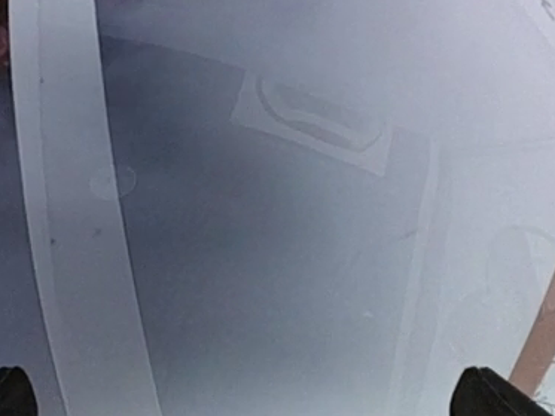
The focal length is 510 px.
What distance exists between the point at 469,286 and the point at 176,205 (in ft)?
0.37

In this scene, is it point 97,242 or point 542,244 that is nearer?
point 97,242

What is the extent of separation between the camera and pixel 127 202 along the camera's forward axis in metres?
0.13

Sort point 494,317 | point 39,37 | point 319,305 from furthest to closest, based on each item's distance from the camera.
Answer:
point 494,317 → point 319,305 → point 39,37

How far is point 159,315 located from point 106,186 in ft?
0.12

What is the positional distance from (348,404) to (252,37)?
0.12 meters

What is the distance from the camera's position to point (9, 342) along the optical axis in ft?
0.38

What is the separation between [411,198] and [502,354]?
3.11 inches

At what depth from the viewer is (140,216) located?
133mm

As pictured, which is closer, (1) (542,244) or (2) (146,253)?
(2) (146,253)

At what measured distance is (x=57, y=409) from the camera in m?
0.12

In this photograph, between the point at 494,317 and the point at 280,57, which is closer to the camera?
the point at 280,57

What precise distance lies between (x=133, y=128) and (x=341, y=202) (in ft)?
0.22

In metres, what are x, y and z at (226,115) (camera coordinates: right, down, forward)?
(-0.015, -0.027, 0.145)

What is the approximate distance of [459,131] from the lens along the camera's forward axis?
0.18 meters

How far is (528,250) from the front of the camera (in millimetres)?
197

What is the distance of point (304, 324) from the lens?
0.15m

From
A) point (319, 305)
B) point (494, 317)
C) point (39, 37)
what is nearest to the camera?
point (39, 37)

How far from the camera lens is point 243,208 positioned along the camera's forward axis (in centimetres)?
14.5

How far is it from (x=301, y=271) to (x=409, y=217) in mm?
45

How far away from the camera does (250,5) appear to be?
5.95 inches

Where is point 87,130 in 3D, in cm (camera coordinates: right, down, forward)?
(-5.1, -2.0, 12.8)

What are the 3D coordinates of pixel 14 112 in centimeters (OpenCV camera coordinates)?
(-6.9, -2.4, 12.0)
